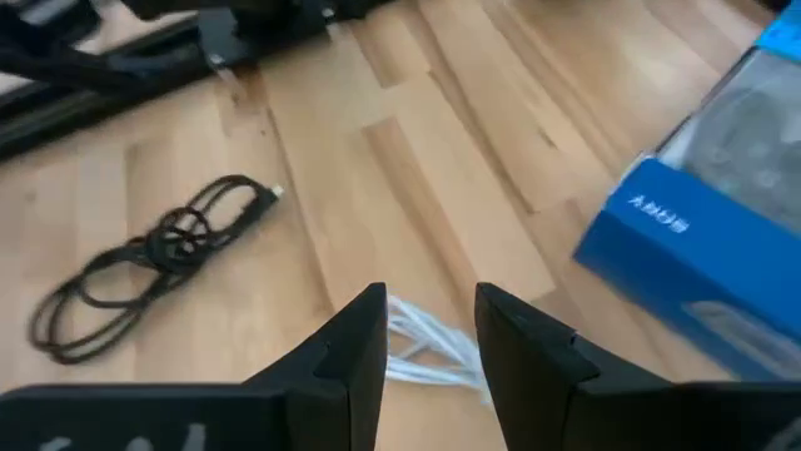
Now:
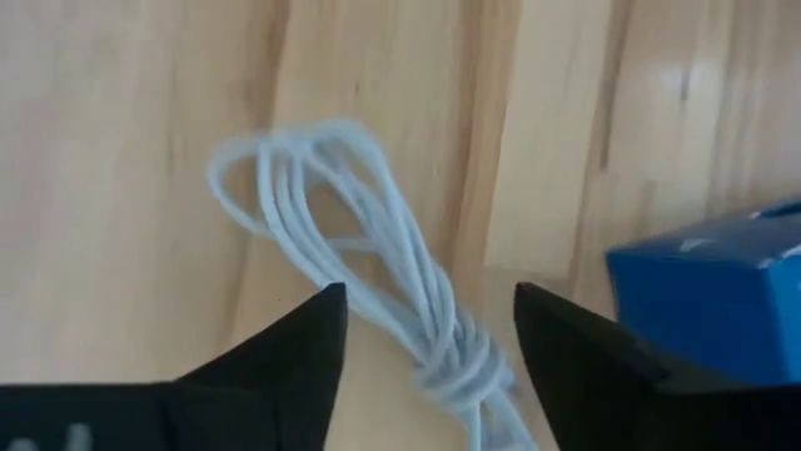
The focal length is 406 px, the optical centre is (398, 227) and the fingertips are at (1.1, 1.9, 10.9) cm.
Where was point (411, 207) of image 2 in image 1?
[429, 313]
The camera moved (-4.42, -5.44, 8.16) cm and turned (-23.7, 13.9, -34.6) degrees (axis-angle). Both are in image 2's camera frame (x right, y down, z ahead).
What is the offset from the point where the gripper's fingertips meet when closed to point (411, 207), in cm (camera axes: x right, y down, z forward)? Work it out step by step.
In image 1: (429, 313)
Lens distortion: small
With the camera's turn undone = (429, 313) rotated by (23.7, -13.9, 34.6) degrees = (330, 124)
Disparity in y = 124 - 207 = -83 px
Pixels from centre = 124 - 227 = -103 px
Depth = (focal length · move down - pixels from centre · move ahead) / disparity = (406 · (-5.44) - (-103) · 8.16) / (-83) = (-2208.64 - (-840.48)) / (-83) = -1368.16 / (-83) = 16.5 cm
Right of the camera = (x - centre x) · depth / focal length = (411 - 398) · 16.5 / 406 = 0.5 cm
Down from the camera = (y - centre y) · depth / focal length = (207 - 227) · 16.5 / 406 = -0.8 cm
Offset = (right, down, depth) - fingertips = (0.5, -0.8, 16.5) - (1.1, 1.9, 10.9) = (-0.6, -2.7, 5.6) cm
If I closed now, would that point be between the fingertips? no
